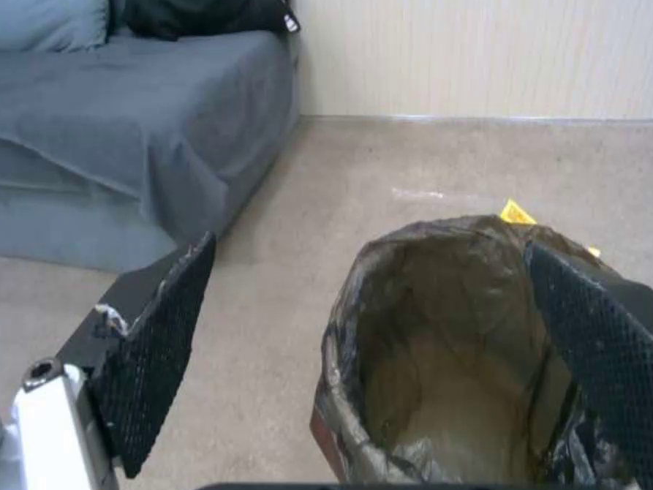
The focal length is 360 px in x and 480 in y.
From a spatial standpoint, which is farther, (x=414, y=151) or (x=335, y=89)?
(x=335, y=89)

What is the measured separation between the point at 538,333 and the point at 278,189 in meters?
0.770

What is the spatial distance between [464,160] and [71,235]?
1.018 metres

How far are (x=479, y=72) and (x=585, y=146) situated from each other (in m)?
0.351

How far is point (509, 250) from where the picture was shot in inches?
14.33

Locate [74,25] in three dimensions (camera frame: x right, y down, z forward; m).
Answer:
(-0.750, -0.489, 1.071)

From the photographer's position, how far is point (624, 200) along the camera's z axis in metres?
0.831

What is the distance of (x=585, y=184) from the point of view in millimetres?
890

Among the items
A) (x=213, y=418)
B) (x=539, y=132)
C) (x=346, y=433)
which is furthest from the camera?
(x=539, y=132)

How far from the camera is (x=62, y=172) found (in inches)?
28.33

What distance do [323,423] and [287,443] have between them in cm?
22.5

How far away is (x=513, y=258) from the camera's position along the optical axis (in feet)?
1.196

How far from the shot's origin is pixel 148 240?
2.520 feet

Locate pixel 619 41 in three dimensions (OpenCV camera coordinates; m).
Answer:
(0.845, -0.440, 1.037)

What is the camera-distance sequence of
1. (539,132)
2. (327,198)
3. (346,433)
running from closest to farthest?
(346,433)
(327,198)
(539,132)

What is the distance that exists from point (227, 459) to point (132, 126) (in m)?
0.453

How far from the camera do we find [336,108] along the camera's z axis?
1.341 metres

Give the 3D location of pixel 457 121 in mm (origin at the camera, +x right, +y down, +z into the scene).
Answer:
(441, -312, 1213)

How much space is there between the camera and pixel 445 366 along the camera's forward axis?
1.543ft

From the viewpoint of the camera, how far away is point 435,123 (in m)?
1.220

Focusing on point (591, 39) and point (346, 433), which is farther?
point (591, 39)

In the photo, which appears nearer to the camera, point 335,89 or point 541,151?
point 541,151

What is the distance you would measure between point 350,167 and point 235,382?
2.031 ft
